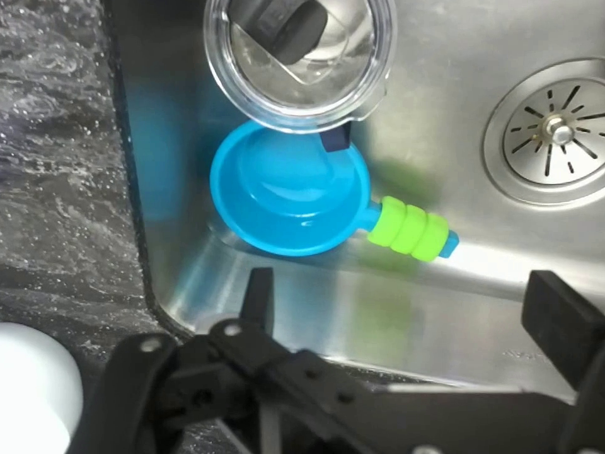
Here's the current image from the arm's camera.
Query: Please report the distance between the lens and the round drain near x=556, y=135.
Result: Looks like 0.341m.
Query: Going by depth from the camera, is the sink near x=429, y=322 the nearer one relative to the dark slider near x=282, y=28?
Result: Nope
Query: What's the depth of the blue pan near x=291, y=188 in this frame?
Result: The camera is 0.390m from the blue pan near x=291, y=188.
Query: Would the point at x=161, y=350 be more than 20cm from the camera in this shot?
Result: Nope
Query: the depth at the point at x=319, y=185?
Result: Roughly 0.383m from the viewpoint.
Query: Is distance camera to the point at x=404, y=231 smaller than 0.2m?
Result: Nope
